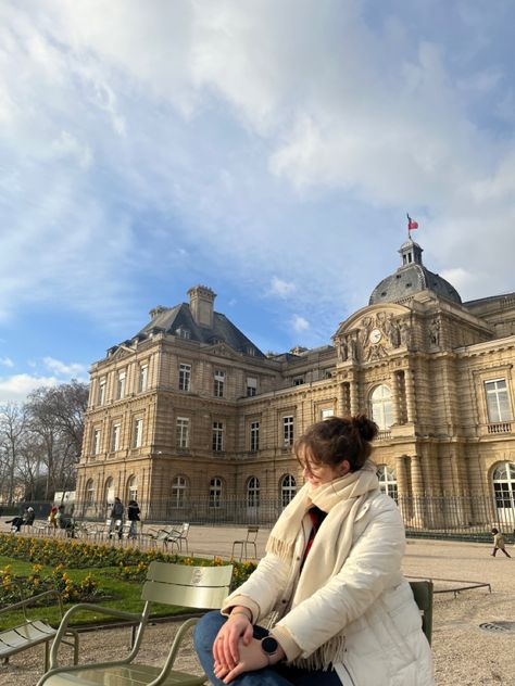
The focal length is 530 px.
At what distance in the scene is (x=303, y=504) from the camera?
9.46 feet

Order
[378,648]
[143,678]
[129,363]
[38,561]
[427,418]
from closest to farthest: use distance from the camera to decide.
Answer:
[378,648] < [143,678] < [38,561] < [427,418] < [129,363]

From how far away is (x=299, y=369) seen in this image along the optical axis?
4247 cm

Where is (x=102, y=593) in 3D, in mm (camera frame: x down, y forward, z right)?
(3798, 8062, -2348)

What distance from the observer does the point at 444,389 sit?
26562 mm

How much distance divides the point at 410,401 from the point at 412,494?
451cm

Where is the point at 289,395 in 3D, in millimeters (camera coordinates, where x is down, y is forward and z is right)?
(3540, 35719, 2153)

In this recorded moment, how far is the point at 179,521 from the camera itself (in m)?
32.1

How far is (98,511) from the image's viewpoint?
3712 centimetres

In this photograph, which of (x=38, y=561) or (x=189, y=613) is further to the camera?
(x=38, y=561)

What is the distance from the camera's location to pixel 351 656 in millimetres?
2379

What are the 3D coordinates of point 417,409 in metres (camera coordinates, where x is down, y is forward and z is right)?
(3.34, 26.56, 8.01)

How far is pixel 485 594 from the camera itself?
869cm

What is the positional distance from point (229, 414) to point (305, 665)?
36.3 meters

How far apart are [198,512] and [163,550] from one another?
1893cm

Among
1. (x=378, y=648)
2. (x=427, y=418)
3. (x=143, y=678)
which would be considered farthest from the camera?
(x=427, y=418)

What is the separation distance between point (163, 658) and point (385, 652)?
3848 mm

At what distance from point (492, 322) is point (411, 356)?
28.2ft

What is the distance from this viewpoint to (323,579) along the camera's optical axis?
2629 mm

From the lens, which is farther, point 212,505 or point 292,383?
point 292,383

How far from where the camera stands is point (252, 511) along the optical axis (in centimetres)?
3497

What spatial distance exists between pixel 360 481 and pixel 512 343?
24734 millimetres

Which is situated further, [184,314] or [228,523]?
[184,314]
